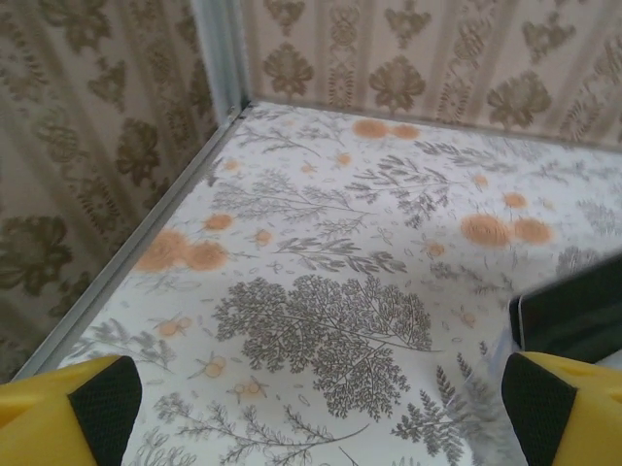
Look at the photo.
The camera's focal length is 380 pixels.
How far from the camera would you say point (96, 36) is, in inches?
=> roughly 12.2 inches
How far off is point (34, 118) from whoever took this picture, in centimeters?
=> roughly 27.4 centimeters
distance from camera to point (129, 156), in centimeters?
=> roughly 37.6 centimeters
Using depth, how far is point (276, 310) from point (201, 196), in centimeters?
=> roughly 14.9 centimeters
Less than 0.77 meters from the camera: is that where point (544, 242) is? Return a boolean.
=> true
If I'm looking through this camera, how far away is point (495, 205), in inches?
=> roughly 13.9 inches
